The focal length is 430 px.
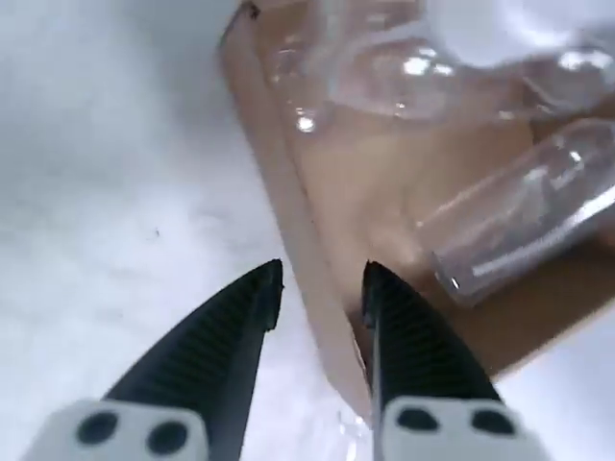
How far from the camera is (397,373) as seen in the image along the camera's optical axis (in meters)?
0.092

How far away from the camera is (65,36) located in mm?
189

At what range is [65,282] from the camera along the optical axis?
0.620 ft

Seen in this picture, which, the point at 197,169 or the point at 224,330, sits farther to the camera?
the point at 197,169

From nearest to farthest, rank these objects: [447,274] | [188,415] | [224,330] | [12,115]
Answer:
[188,415], [224,330], [12,115], [447,274]

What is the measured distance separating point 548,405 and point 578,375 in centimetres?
3.2

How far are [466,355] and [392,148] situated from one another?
158 mm

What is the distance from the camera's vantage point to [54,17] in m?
0.187

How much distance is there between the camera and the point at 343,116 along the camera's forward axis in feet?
0.737

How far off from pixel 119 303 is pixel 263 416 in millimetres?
88

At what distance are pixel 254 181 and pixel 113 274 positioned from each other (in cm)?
7.7

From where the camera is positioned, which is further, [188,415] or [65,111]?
[65,111]

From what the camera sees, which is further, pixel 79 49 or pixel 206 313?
pixel 79 49

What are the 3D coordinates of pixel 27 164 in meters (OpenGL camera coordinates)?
(-0.124, 0.028, -0.185)

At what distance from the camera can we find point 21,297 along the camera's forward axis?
0.183 m

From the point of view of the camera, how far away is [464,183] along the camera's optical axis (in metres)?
0.256

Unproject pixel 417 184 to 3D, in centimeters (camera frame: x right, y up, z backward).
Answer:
(5.7, 2.6, -24.4)

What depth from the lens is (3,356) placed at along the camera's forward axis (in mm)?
178

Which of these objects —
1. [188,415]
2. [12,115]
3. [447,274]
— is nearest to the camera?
[188,415]

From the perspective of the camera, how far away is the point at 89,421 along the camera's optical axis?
76 mm

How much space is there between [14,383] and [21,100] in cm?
11.8

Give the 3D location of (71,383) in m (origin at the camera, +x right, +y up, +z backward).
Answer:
(-0.105, -0.065, -0.186)

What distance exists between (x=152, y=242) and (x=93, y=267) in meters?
0.026
